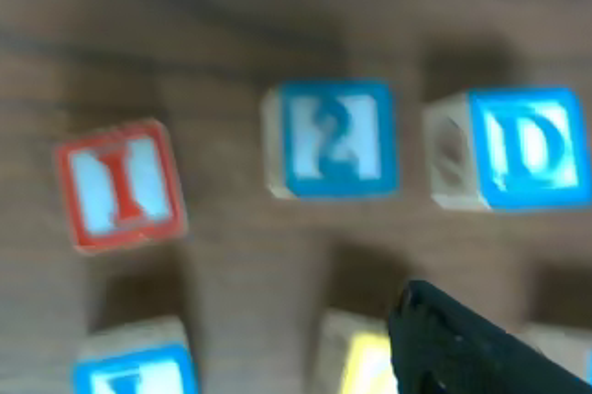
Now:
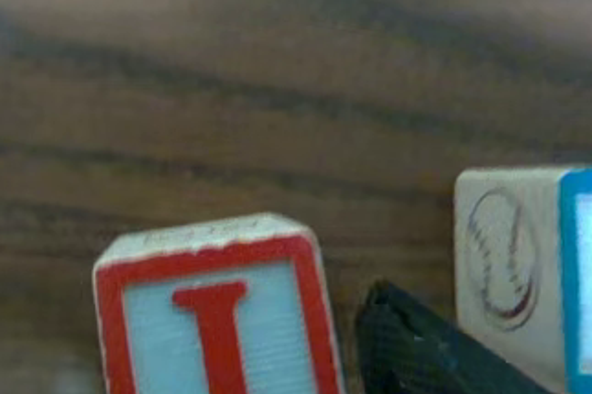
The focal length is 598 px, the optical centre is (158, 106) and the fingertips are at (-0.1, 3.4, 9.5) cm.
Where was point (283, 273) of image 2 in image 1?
[148, 141]
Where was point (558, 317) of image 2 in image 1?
[285, 156]
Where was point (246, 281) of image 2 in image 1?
[130, 146]
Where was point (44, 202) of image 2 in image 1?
[28, 133]
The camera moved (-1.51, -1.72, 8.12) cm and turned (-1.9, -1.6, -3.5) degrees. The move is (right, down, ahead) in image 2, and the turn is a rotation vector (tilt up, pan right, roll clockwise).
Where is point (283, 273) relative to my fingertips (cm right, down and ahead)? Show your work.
Match in image 1: (148, 141)
Lens distortion: small
Corrected for the turn = (148, 141) rotated by (1.9, 1.6, 3.5) degrees = (163, 121)
Shift in y = 121 - 273 = -152 px
Pixels from centre = 121 - 106 = 15 px
Depth = (focal length * move down - pixels from centre * move ahead) / shift = (598 * (-1.72) - 15 * 8.12) / (-152) = (-1028.56 - 121.8) / (-152) = -1150.36 / (-152) = 7.6 cm
Right of the camera = (x - centre x) * depth / focal length = (283 - 158) * 7.6 / 598 = 1.6 cm
Down from the camera = (y - centre y) * depth / focal length = (273 - 106) * 7.6 / 598 = 2.1 cm
Offset = (right, down, depth) - fingertips = (1.6, 2.1, 7.6) - (-0.1, 3.4, 9.5) = (1.7, -1.3, -1.9) cm
Would closing now pinch that exact spot? no
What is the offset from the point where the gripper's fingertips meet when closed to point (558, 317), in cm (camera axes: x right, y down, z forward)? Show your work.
Match in image 1: (285, 156)
Lens distortion: small
Corrected for the turn = (285, 156) rotated by (1.9, 1.6, 3.5) degrees = (300, 145)
Shift in x = 300 - 558 = -258 px
Pixels from centre = 300 - 158 = 142 px
Depth = (focal length * move right - pixels from centre * move ahead) / shift = (598 * (-1.51) - 142 * 8.12) / (-258) = (-902.98 - 1153.04) / (-258) = -2056.02 / (-258) = 8.0 cm
Right of the camera = (x - centre x) * depth / focal length = (558 - 158) * 8.0 / 598 = 5.4 cm
Down from the camera = (y - centre y) * depth / focal length = (317 - 106) * 8.0 / 598 = 2.8 cm
Offset = (right, down, depth) - fingertips = (5.4, 2.8, 8.0) - (-0.1, 3.4, 9.5) = (5.5, -0.6, -1.5) cm
Would closing now pinch that exact spot? no
